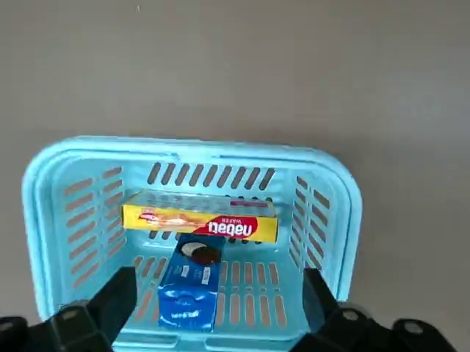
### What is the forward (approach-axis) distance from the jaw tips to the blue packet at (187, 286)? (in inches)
Around 5.2 inches to go.

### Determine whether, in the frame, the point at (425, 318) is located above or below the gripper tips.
In the frame, the point at (425, 318) is below the gripper tips.

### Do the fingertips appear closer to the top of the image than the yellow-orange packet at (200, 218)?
No.

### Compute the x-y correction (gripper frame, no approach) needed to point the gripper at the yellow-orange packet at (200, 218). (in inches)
Shift 1.6 inches left and 0.9 inches down.

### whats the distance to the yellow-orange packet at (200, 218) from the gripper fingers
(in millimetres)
203 millimetres, roughly.

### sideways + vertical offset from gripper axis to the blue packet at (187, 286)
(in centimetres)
The gripper should go 4.5 centimetres left and 7.9 centimetres down.

